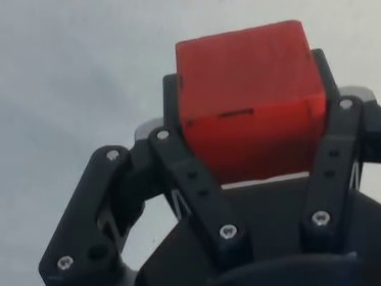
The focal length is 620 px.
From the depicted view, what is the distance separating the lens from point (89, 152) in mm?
575

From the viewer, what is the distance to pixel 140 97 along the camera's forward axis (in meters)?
0.53

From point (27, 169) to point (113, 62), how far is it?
15.2cm

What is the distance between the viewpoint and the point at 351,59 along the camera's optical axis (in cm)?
51.0

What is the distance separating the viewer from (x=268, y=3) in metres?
0.48

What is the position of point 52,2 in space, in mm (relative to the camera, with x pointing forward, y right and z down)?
(475, -104, -106)

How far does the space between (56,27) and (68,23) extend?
10 millimetres

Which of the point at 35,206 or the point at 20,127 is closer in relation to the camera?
the point at 20,127

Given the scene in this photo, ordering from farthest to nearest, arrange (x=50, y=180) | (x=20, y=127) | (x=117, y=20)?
(x=50, y=180)
(x=20, y=127)
(x=117, y=20)

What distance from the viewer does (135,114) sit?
1.790 feet

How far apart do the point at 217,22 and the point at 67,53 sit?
0.402 feet

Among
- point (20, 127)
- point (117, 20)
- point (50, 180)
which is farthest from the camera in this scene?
point (50, 180)

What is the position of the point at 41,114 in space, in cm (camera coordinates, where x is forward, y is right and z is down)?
(54.5, -13.1, -2.5)

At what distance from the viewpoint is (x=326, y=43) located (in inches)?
19.66

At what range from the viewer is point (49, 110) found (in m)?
0.54

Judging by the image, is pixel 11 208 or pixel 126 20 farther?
pixel 11 208

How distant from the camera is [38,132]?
0.56m

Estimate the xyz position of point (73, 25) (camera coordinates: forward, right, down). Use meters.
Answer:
(0.488, -0.091, -0.091)

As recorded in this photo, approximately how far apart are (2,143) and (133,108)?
129 millimetres

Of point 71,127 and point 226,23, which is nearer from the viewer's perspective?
point 226,23

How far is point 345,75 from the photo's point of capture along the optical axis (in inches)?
20.46

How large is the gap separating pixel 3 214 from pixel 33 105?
15.0cm

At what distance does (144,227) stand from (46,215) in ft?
0.33
